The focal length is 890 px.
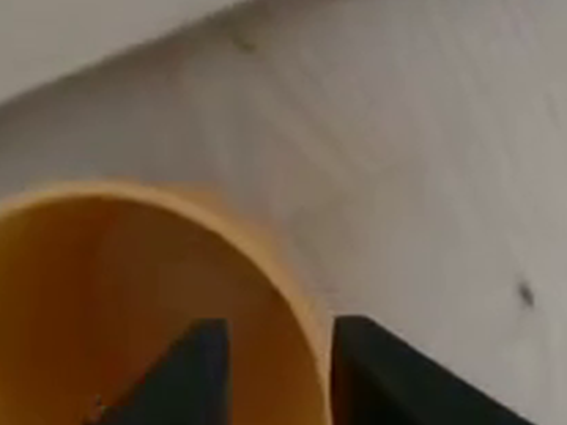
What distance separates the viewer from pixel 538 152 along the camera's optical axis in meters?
0.239

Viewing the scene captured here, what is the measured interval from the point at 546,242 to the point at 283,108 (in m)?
0.078

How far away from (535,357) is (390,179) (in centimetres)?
6.2

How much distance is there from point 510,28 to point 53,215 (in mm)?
134

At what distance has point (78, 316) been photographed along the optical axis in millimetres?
230

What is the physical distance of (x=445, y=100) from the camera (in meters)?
0.238

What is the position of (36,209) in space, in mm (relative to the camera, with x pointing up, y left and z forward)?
(0, 41, 145)

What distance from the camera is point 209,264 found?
23.8 cm

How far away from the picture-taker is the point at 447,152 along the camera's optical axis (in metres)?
0.240

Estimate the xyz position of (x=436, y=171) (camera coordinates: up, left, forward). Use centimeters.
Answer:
(1.1, -4.0, 24.0)

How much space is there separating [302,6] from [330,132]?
0.034 m

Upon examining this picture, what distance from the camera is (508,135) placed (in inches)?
9.40

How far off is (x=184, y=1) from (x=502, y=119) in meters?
0.094

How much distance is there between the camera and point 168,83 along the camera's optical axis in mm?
238

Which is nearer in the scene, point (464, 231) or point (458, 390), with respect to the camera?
point (458, 390)

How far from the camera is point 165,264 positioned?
0.778 feet

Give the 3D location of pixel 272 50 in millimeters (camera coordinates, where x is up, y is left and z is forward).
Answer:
(43, 4, 237)

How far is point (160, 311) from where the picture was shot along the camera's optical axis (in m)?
0.239

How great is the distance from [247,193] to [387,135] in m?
0.040
